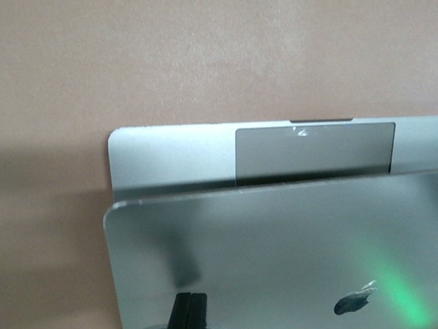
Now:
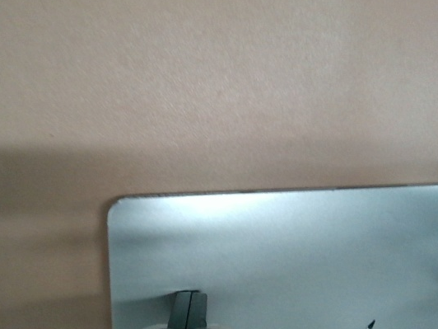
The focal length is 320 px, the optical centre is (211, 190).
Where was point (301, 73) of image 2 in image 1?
[255, 28]
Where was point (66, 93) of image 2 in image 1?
[72, 52]
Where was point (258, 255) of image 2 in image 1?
[227, 175]
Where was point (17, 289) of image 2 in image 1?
[47, 199]
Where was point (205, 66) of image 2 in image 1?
[175, 26]
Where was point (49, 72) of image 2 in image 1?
[59, 37]
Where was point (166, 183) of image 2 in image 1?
[151, 119]
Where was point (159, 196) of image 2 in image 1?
[146, 129]
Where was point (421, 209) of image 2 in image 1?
[370, 140]
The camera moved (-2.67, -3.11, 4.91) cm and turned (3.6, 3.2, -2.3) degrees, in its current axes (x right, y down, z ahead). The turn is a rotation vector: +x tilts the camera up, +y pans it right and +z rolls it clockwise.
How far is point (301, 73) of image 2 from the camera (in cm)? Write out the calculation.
In image 1: (255, 28)
Lens distortion: small
Without the rotation = (255, 28) rotated by (-3.6, -3.2, 2.3) degrees = (242, 55)
Disparity in x = 242 - 301 = -59 px
Pixels from centre = 242 - 211 = 31 px
Depth = (focal length * move right - pixels from centre * move ahead) / disparity = (320 * (-2.67) - 31 * 4.91) / (-59) = (-854.4 - 152.21) / (-59) = -1006.61 / (-59) = 17.1 cm
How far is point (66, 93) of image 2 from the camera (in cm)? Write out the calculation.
In image 1: (72, 52)
Lens distortion: small
Without the rotation = (72, 52) rotated by (-3.6, -3.2, 2.3) degrees = (59, 66)
Disparity in y = 66 - 93 = -27 px
Pixels from centre = 66 - 190 = -124 px
Depth = (focal length * move down - pixels from centre * move ahead) / disparity = (320 * (-3.11) - (-124) * 4.91) / (-27) = (-995.2 - (-608.84)) / (-27) = -386.36 / (-27) = 14.3 cm
